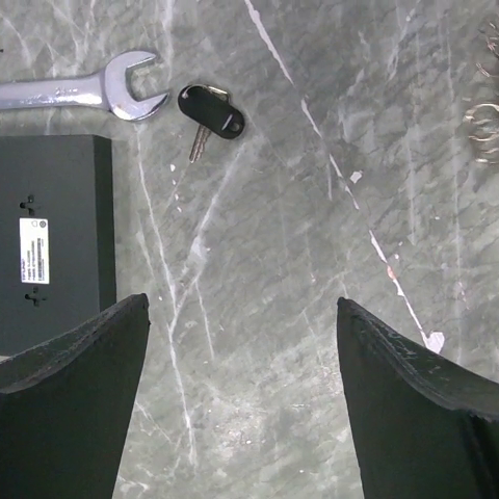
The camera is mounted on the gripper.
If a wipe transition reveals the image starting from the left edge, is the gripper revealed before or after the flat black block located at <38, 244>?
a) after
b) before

a

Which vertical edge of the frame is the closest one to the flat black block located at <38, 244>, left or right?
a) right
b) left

b

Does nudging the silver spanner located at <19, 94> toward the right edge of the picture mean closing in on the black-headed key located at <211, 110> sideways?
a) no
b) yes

b

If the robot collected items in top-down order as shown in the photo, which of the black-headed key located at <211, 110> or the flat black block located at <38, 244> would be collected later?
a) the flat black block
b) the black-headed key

a

